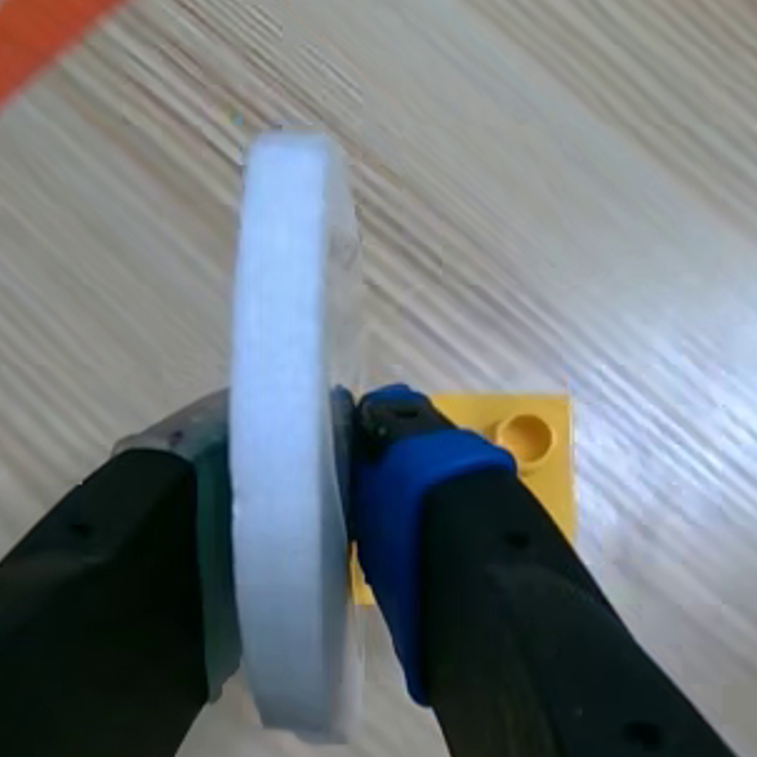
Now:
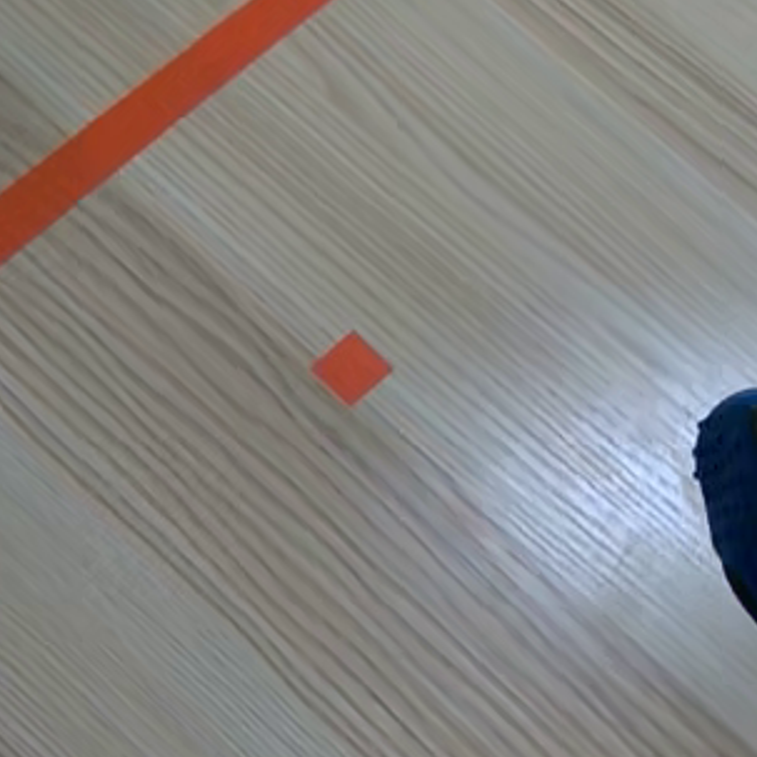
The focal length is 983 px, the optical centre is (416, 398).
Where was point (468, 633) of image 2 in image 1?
out of view
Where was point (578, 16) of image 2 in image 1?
hidden
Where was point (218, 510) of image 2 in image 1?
out of view
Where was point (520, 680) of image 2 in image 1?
out of view
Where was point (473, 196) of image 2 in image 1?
hidden
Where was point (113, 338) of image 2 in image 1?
out of view
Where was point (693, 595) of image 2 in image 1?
out of view
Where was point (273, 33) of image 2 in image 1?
out of view
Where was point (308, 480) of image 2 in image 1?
out of view
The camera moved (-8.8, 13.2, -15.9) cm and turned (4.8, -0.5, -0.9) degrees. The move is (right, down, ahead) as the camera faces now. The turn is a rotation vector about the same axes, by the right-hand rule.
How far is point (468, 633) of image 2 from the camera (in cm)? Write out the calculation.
Match in image 1: out of view, so can't triangulate
Depth: about 30.5 cm
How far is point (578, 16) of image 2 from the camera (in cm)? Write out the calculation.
Match in image 1: hidden, so can't triangulate
Depth: about 38.9 cm
